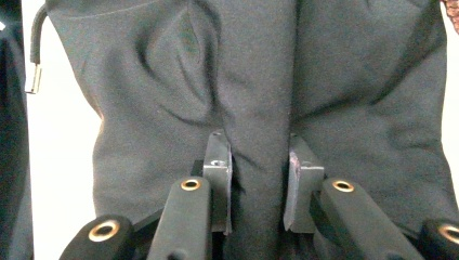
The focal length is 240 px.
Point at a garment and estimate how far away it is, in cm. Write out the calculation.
Position in the image: (324, 69)
Edges: (101, 129), (440, 129)
Apparent size = 440 - 101 = 339 px
Real size ≈ 14.9 cm
Depth = focal length * real size / apparent size = 240 * 14.9 / 339 = 10.5 cm
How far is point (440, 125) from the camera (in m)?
0.098
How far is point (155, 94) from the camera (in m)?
0.111
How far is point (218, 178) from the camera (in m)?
0.072
